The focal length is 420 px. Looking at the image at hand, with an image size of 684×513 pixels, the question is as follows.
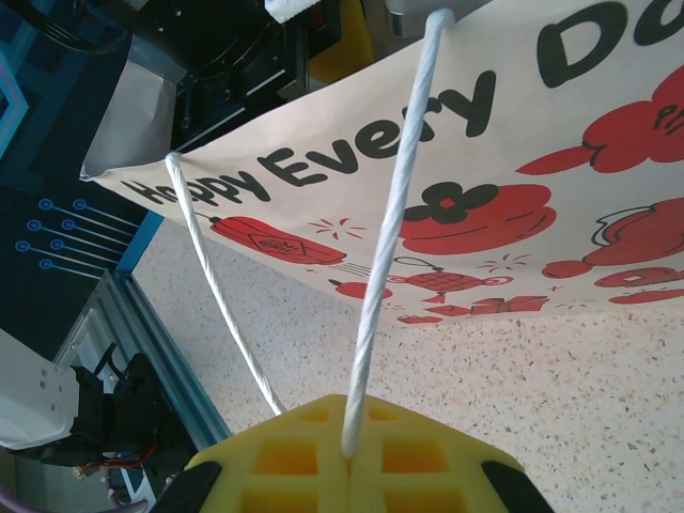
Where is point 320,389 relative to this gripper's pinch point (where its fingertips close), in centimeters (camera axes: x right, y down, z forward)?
(-2.3, 8.5, 29.4)

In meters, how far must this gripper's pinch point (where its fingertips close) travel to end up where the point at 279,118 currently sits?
0.073

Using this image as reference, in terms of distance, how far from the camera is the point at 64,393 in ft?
1.247

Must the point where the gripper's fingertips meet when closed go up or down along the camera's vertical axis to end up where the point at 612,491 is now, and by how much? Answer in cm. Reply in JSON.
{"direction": "down", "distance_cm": 10.2}

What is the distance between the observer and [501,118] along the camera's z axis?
0.098 metres

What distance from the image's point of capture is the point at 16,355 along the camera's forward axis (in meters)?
0.320

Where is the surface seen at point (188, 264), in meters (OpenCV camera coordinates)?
(-0.212, 0.005, 0.572)

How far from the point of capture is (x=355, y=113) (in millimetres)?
99

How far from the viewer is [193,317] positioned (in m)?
0.527

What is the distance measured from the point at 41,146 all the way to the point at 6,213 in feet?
0.350

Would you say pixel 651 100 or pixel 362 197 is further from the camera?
pixel 362 197

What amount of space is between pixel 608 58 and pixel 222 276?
1.598ft

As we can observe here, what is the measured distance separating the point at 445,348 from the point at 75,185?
59.1 centimetres

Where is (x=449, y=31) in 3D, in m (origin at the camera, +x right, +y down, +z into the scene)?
(0.019, -0.042, 0.076)

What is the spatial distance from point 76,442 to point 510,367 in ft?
1.340

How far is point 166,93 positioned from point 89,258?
61.2cm

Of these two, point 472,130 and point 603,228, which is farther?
point 603,228

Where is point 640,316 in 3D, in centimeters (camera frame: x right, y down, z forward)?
(18.9, 3.6, 26.4)

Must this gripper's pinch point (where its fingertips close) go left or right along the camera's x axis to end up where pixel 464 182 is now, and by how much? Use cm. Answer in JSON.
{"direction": "right", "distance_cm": 3.4}

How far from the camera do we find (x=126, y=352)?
1.953ft

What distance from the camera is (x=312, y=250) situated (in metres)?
0.186

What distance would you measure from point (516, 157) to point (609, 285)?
0.474 feet

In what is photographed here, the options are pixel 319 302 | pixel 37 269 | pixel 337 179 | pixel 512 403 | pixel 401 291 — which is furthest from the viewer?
pixel 37 269

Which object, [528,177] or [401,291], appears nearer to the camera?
[528,177]

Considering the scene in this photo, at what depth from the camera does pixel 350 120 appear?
10.1 cm

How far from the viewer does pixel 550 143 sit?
0.105 m

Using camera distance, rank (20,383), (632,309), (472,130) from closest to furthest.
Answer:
1. (472,130)
2. (632,309)
3. (20,383)
